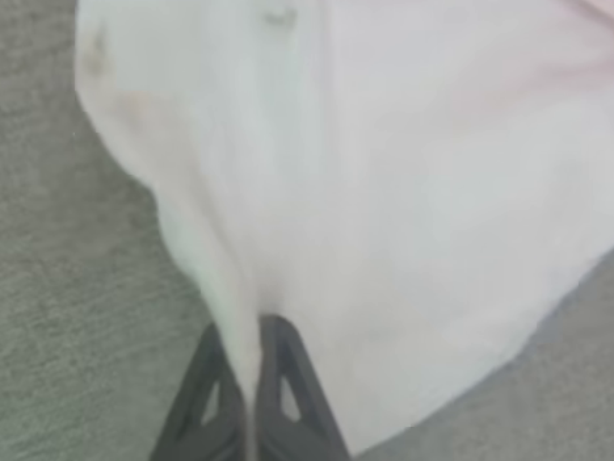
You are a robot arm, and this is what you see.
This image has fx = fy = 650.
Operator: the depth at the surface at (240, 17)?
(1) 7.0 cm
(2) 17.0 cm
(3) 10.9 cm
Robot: (3) 10.9 cm
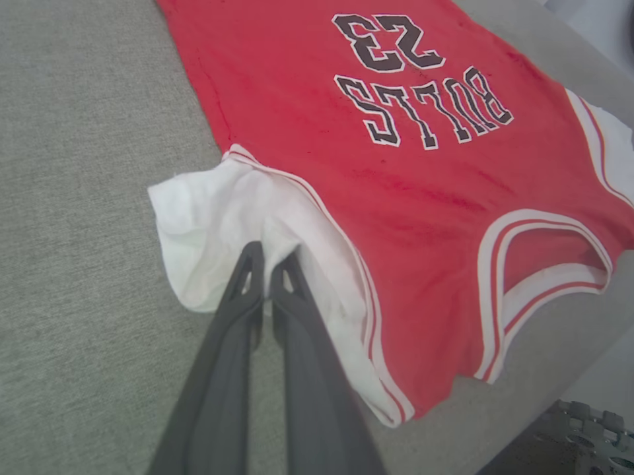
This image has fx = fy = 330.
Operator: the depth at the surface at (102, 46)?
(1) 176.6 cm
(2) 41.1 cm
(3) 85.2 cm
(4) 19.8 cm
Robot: (4) 19.8 cm
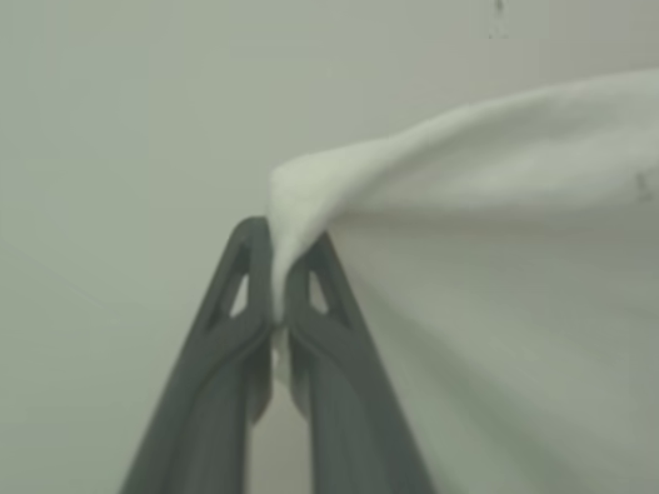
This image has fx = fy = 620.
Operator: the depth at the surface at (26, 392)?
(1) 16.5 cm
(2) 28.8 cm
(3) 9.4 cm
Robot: (2) 28.8 cm
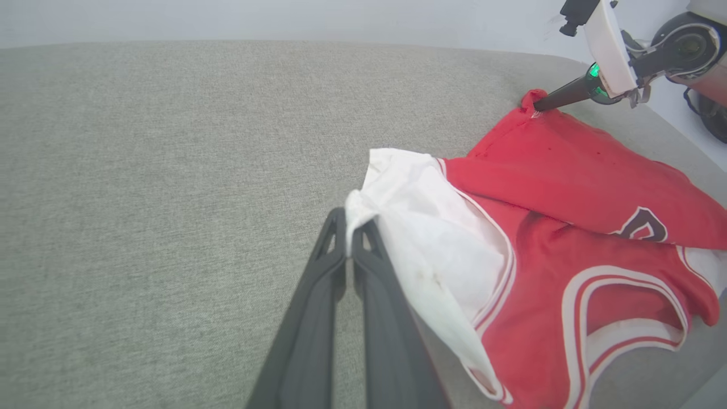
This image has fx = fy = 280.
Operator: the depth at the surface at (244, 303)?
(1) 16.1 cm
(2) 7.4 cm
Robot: (1) 16.1 cm
